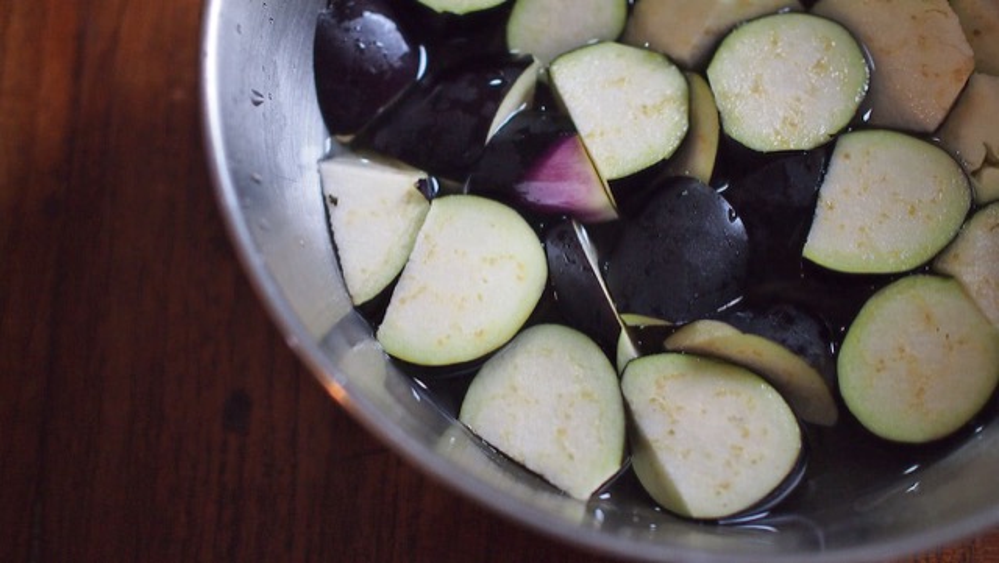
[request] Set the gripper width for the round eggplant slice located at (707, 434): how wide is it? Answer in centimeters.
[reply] 5.8 cm
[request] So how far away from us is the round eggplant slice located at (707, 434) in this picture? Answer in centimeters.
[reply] 41.2 cm
